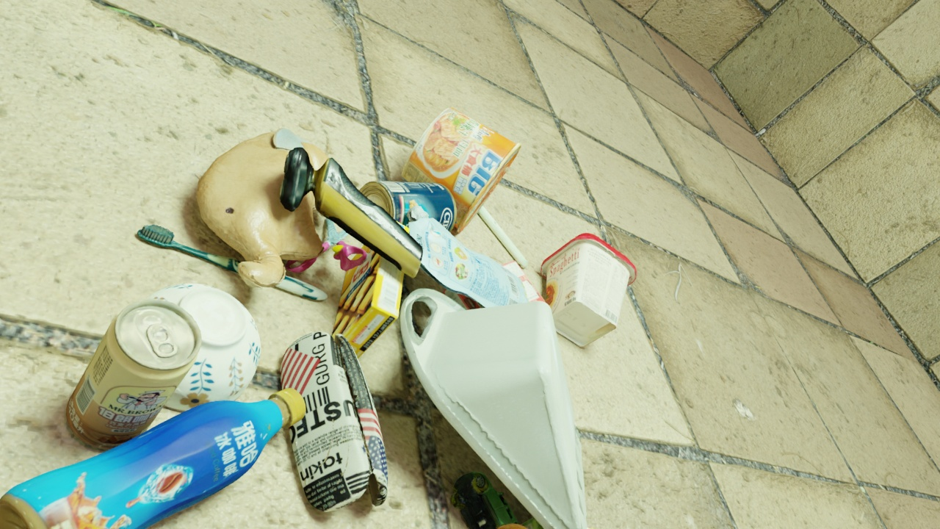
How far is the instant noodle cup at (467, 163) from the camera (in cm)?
93.1
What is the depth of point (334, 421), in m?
0.57
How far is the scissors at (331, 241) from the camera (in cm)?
73.9
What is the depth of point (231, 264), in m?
0.65
